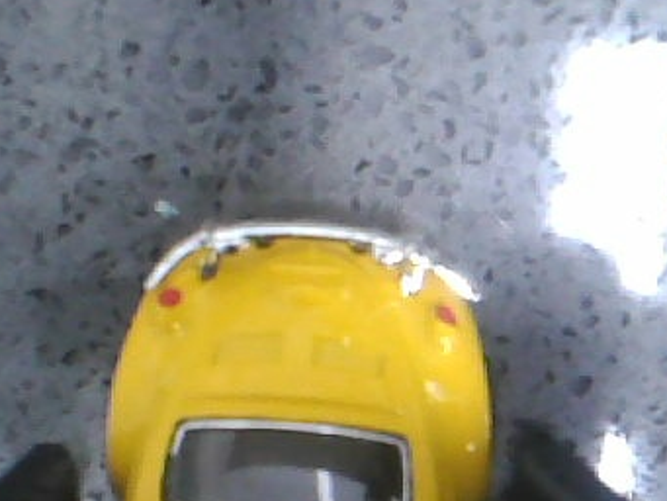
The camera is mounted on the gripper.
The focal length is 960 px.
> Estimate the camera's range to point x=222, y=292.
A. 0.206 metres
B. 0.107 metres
B. 0.107 metres
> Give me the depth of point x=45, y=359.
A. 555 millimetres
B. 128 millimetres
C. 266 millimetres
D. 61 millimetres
B. 128 millimetres
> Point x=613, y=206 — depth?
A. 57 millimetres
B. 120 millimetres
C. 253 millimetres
B. 120 millimetres
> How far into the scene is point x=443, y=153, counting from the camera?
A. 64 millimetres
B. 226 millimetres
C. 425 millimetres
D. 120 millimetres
D. 120 millimetres
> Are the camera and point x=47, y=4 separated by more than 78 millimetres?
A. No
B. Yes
B. Yes
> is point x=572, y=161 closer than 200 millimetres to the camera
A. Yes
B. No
A. Yes
